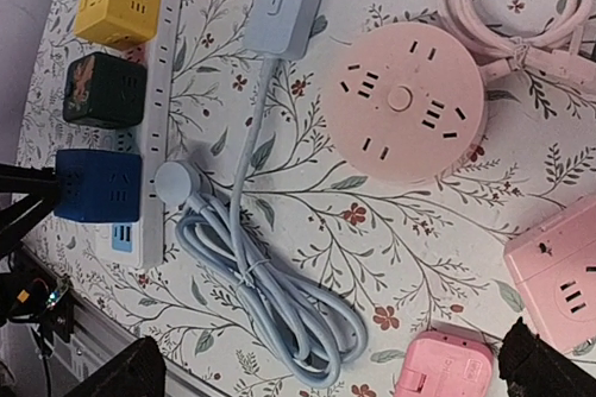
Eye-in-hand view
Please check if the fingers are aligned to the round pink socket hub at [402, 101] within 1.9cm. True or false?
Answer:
false
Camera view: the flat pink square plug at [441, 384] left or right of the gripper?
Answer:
My answer: right.
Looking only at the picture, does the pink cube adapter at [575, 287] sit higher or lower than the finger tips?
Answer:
The pink cube adapter at [575, 287] is higher in the picture.
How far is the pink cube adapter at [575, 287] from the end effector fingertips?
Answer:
The gap is 13cm.
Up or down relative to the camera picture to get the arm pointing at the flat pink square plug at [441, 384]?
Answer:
Camera frame says down.
